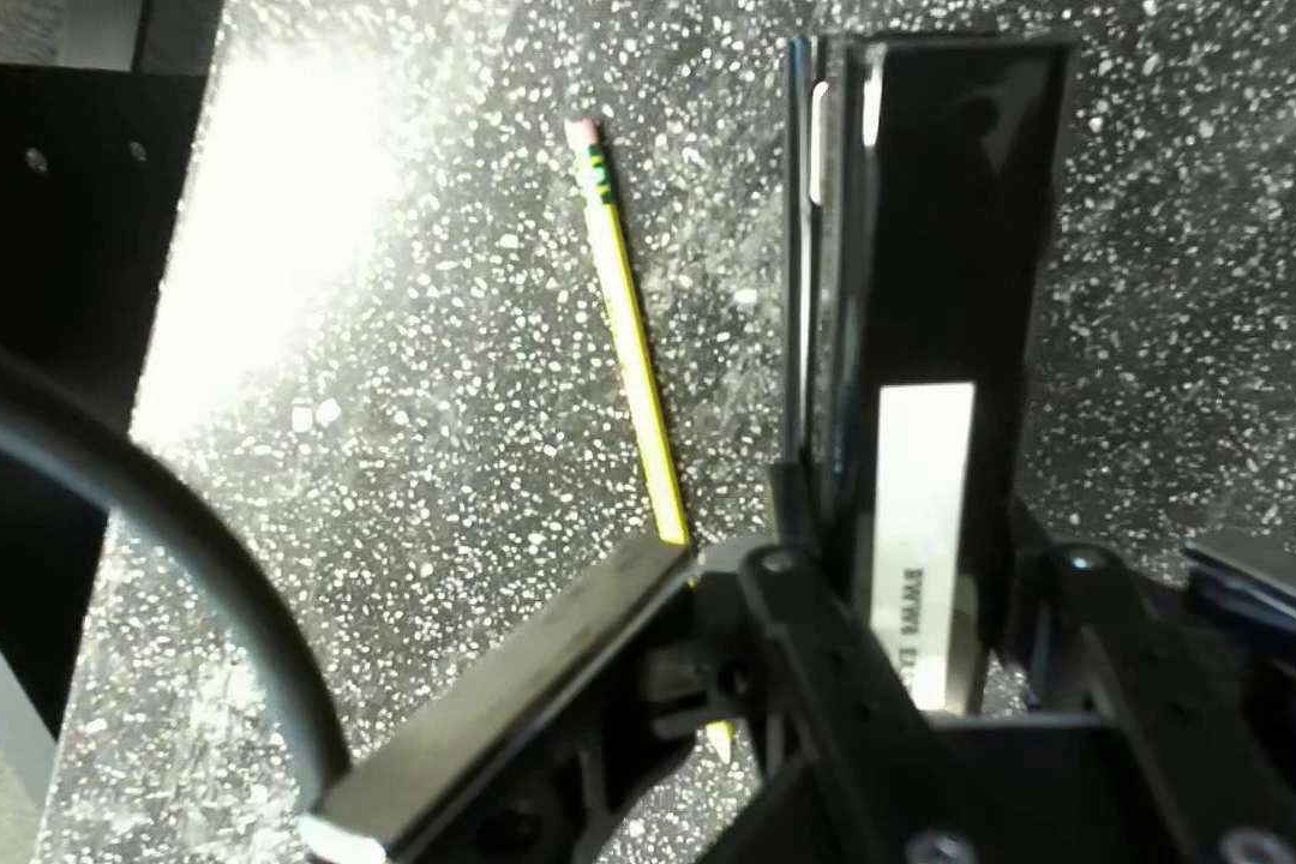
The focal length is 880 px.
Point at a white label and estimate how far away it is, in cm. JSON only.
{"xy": [924, 409], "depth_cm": 12.2}
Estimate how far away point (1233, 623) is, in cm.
11.7
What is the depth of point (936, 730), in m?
0.09
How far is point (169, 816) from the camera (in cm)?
26.1
